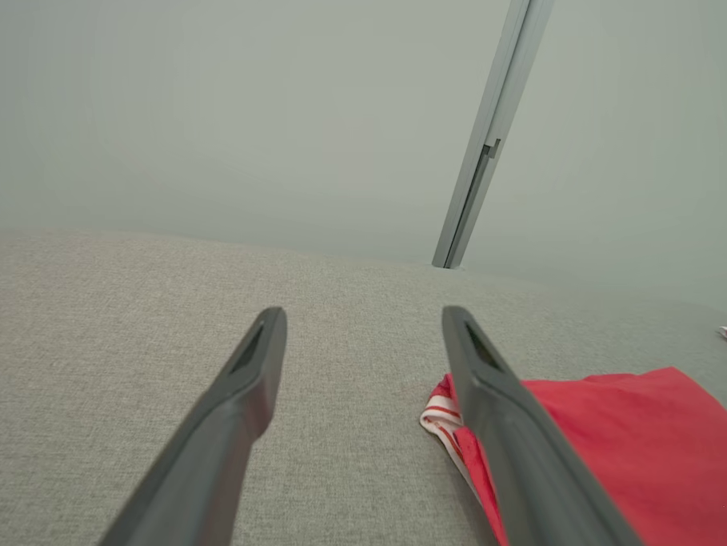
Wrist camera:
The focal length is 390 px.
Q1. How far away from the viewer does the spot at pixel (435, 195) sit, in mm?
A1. Around 755mm.

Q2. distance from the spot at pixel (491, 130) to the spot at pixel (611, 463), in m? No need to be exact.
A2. roughly 0.63m

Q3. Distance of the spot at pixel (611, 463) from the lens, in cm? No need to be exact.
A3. Somewhere near 20cm.

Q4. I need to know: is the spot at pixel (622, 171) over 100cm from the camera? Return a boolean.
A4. False

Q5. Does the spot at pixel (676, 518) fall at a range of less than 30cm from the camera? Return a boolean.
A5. True

